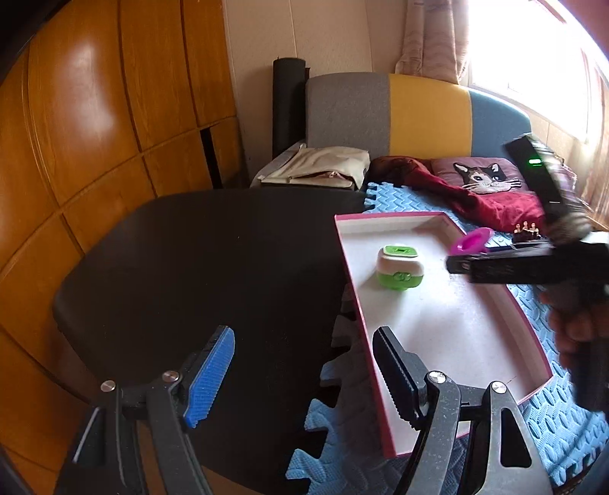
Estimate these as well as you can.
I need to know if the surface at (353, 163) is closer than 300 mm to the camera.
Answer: no
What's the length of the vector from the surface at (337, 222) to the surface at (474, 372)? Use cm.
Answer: roughly 26.0 cm
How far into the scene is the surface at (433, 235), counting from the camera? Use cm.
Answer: 32.2 cm, roughly.
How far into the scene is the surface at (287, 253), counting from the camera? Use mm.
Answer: 343 mm or so.
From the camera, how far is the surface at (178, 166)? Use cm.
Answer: Roughly 86.1 cm.
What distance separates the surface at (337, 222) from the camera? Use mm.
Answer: About 328 mm.
